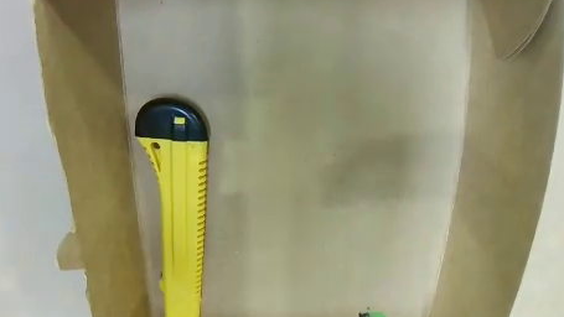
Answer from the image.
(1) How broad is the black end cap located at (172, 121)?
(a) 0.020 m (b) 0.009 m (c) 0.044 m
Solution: a
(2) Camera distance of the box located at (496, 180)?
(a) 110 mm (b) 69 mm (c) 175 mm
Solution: c
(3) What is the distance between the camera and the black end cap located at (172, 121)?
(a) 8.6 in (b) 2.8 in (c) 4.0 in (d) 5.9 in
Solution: a
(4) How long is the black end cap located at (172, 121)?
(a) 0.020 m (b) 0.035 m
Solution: b
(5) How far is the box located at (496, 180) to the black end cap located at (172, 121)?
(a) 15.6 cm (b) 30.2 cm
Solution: a
